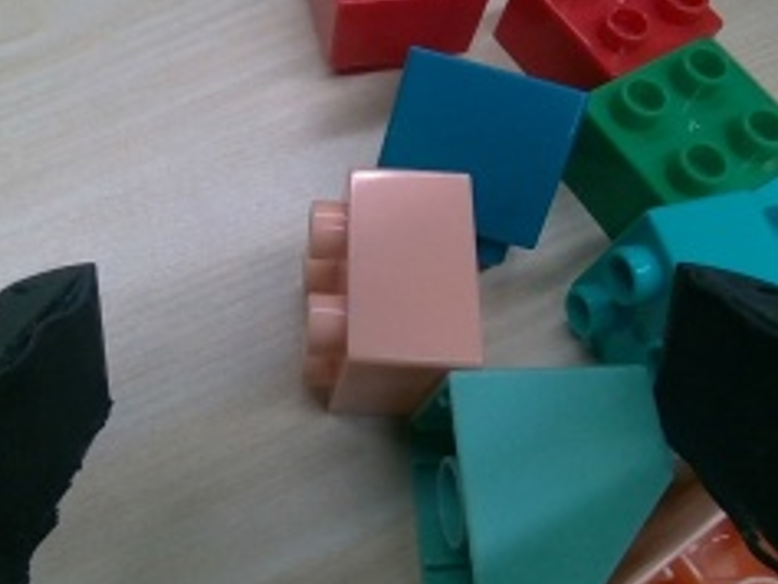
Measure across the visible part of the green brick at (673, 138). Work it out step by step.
True size ≈ 4.0 cm
Edges: (572, 187), (765, 95)
Size in the image = √((765 - 572)² + (187 - 95)²) = 214 px
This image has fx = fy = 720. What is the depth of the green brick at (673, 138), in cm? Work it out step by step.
Distance from the camera = focal length · true size / size in the image = 720 · 4.0 / 214 = 13.5 cm
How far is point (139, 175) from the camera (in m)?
0.14
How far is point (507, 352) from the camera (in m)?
0.13
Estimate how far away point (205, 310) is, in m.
0.13
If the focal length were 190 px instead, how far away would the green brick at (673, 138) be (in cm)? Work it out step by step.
Distance from the camera = focal length · true size / size in the image = 190 · 4.0 / 214 = 3.6 cm
